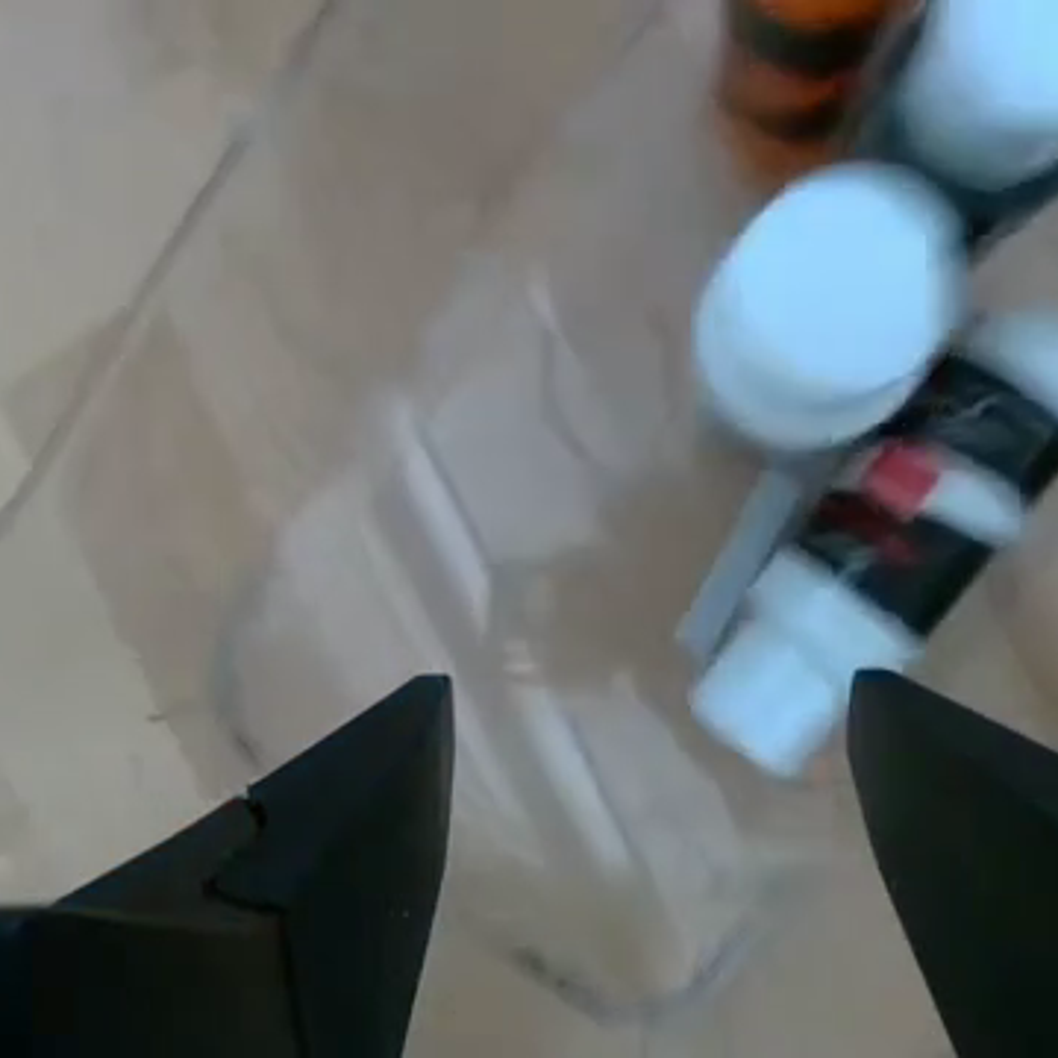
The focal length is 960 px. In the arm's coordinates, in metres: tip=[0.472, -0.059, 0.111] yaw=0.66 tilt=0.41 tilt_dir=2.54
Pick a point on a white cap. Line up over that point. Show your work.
White cap: pixel (768, 700)
Where the gripper would land: (668, 643)
Gap right in the picture ≈ 0.020 m
Gap up in the picture ≈ -0.009 m
Picture right, in the arm's axes = (cos(yaw), sin(yaw)) = (cos(0.66), sin(0.66)) = (0.790, 0.613)
Picture up, in the arm's axes = (-sin(yaw), cos(yaw)) = (-0.613, 0.790)
Move = gap right * picture right + gap up * picture up = 0.020 * (0.790, 0.613) + (-0.009) * (-0.613, 0.790) = (0.021, 0.005) m
Target = tip + move = (0.472, -0.059) + (0.021, 0.005) = (0.493, -0.054) m
Length of the move = sqrt(0.021^2 + 0.005^2) = 0.022 m
Lined up to begin with (within 0.02 m)? 0.022 >= 0.02, so no
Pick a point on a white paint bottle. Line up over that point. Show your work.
White paint bottle: pixel (924, 504)
Where the gripper would land: (668, 643)
Gap right in the picture ≈ 0.047 m
Gap up in the picture ≈ 0.027 m
Picture right, in the arm's axes = (cos(yaw), sin(yaw)) = (cos(0.66), sin(0.66)) = (0.790, 0.613)
Picture up, in the arm's axes = (-sin(yaw), cos(yaw)) = (-0.613, 0.790)
Move = gap right * picture right + gap up * picture up = 0.047 * (0.790, 0.613) + 0.027 * (-0.613, 0.790) = (0.021, 0.050) m
Target = tip + move = (0.472, -0.059) + (0.021, 0.050) = (0.493, -0.009) m
Length of the move = sqrt(0.021^2 + 0.050^2) = 0.054 m
Lined up to begin with (within 0.02 m)? 0.054 >= 0.02, so no
